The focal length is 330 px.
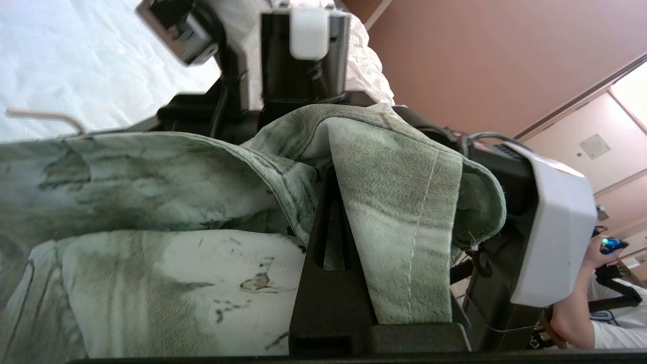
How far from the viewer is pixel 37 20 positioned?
21.00 inches

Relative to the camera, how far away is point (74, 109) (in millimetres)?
486

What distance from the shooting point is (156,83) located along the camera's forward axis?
64.7cm

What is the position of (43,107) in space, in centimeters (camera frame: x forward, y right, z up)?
(45.3, -39.2, 11.1)

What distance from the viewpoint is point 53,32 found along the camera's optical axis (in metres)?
0.543

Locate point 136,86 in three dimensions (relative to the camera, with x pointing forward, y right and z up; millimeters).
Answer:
(602, -347, 186)

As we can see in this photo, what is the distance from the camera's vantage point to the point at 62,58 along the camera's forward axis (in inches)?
20.68

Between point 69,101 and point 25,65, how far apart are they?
7.2cm

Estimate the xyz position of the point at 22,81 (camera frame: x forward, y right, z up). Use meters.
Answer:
(0.456, -0.422, 0.149)

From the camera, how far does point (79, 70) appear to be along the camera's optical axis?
536 millimetres

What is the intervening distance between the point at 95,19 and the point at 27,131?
0.337 meters

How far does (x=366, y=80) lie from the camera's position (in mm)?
1290

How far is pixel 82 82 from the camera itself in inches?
20.64

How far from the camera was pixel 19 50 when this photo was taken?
0.481 meters
